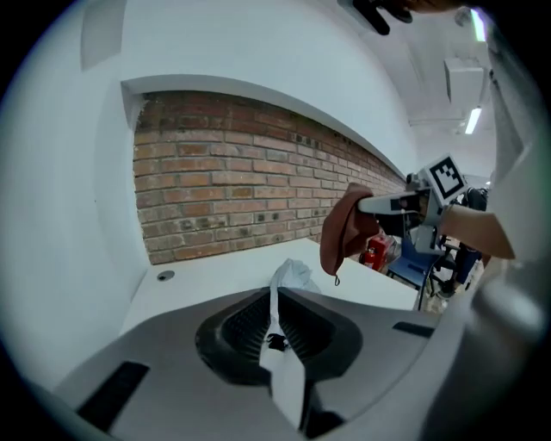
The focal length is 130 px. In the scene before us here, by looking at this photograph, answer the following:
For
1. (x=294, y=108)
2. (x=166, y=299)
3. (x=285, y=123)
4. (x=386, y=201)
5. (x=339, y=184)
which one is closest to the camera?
(x=386, y=201)

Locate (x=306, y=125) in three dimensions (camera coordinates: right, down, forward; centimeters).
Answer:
(18.4, -55.9, 64.5)

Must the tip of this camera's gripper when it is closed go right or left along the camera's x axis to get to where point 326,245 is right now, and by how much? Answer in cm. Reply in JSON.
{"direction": "right", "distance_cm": 9.6}

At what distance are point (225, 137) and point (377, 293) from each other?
80.1 cm

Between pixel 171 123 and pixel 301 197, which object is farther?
pixel 301 197

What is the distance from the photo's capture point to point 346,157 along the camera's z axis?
0.865 metres

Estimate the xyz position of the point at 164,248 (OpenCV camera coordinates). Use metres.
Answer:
(-0.459, 0.111, 0.439)

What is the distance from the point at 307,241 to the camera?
2.436ft

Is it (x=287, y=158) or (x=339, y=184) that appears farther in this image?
(x=339, y=184)

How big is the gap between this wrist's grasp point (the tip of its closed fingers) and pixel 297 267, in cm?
24.4

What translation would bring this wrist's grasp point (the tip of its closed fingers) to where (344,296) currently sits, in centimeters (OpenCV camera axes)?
(19.8, 16.9, 21.8)

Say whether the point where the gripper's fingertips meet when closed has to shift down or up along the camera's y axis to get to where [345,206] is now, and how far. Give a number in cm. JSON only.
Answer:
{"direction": "up", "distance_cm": 8.2}

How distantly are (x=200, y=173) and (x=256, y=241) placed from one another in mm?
398

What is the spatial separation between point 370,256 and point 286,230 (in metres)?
1.246

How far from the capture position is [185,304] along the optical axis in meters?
0.282

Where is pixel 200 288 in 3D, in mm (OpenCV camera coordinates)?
(-235, 211, 350)

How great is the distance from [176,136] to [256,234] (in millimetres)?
551

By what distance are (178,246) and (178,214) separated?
0.453 ft

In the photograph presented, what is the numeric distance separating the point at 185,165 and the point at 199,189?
0.352ft

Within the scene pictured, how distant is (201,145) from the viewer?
43.7 cm

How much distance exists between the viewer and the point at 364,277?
1.310 feet

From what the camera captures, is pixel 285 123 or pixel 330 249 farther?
pixel 285 123

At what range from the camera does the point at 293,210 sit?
713 mm

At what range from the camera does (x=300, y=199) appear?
72.2 cm

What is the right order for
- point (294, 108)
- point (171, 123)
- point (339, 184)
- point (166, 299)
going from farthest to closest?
point (339, 184), point (294, 108), point (171, 123), point (166, 299)

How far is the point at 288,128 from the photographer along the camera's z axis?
23.55 inches

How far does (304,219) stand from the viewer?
76.8cm
